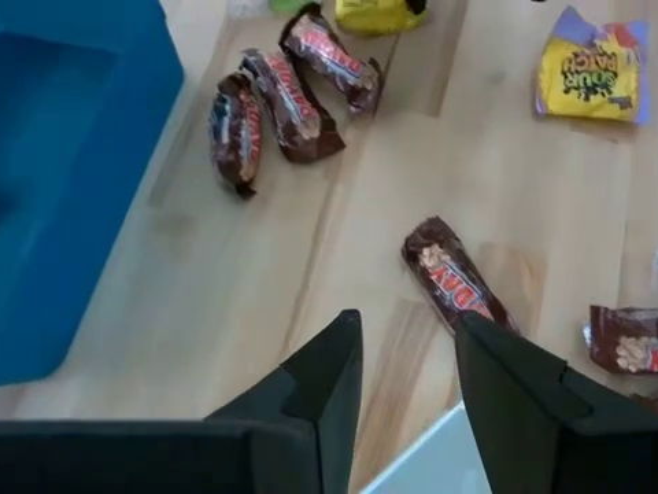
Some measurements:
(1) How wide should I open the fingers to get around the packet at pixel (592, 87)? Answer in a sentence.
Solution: Width-wise, the packet at pixel (592, 87) comes in at 2.7 inches.
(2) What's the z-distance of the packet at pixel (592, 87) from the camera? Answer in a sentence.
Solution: Measured from the camera, the packet at pixel (592, 87) is 11.5 inches away.
